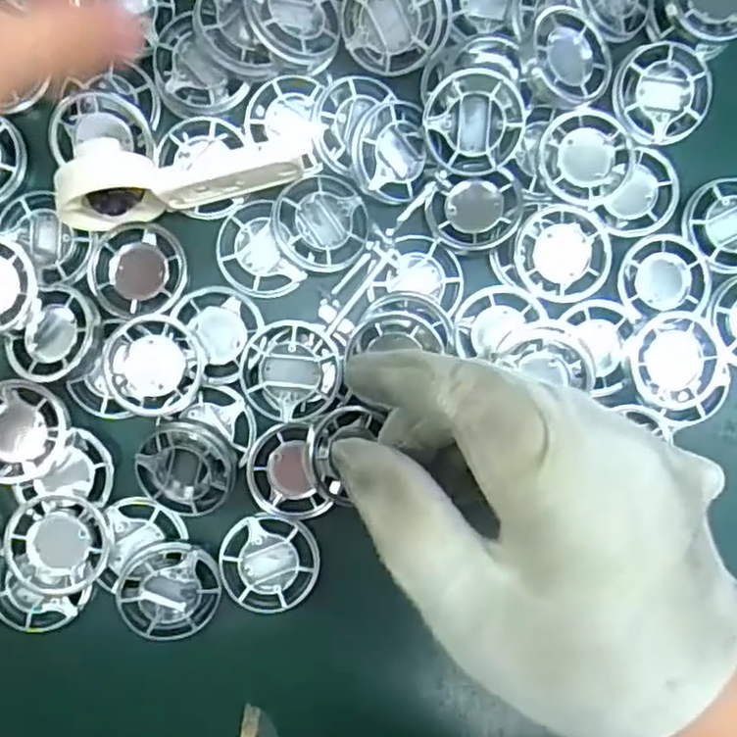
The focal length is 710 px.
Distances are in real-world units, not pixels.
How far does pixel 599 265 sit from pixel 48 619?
259 mm

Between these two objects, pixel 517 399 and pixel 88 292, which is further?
pixel 88 292

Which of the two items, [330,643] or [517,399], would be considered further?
[330,643]

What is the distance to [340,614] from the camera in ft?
0.94

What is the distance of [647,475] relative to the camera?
0.19 meters

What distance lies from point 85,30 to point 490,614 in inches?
7.52

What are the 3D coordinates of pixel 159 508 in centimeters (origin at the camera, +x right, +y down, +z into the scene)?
(-8.2, 5.5, 28.0)

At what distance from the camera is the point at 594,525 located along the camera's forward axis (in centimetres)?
17.3

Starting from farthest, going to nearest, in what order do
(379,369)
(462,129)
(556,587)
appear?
(462,129) → (379,369) → (556,587)

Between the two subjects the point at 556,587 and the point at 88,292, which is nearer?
the point at 556,587

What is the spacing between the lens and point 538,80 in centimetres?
27.9

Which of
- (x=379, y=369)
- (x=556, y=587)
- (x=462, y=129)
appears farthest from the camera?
(x=462, y=129)

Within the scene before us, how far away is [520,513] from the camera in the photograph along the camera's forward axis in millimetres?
179

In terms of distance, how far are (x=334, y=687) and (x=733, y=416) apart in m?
0.20

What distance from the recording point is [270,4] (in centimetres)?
27.2

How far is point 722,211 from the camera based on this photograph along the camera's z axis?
0.29m

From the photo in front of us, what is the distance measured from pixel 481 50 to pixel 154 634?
26.4 centimetres

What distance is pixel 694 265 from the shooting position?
11.41 inches

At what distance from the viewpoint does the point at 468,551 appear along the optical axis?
0.19 metres

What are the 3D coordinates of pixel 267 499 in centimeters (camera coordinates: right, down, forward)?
(-4.0, 5.2, 28.2)

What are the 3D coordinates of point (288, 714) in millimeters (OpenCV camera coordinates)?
(-32, 140, 288)

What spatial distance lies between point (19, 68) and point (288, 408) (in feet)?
0.47

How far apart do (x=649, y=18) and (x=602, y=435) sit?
0.661 feet
